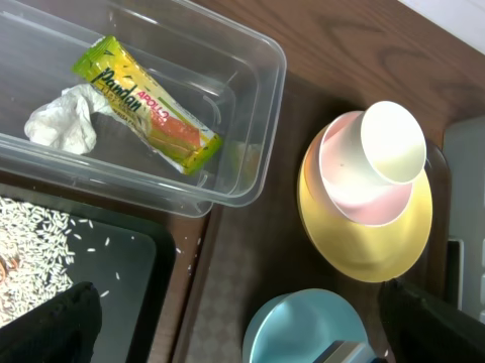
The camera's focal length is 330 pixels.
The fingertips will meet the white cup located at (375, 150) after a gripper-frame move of 0.124 m right, 0.032 m down and 0.207 m forward.
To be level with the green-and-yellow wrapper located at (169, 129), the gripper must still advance 0.218 m.
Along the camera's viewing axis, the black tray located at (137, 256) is 0.288 m out.
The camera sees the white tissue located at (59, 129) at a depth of 0.248 m.
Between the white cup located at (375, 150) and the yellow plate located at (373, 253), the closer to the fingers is the white cup.
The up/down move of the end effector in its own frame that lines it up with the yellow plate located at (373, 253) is 0.165 m down.
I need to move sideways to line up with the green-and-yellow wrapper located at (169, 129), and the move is 0.063 m left.
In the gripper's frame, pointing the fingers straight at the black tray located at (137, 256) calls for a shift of 0.088 m left and 0.113 m down.
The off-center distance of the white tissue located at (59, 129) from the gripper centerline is 0.136 m left.
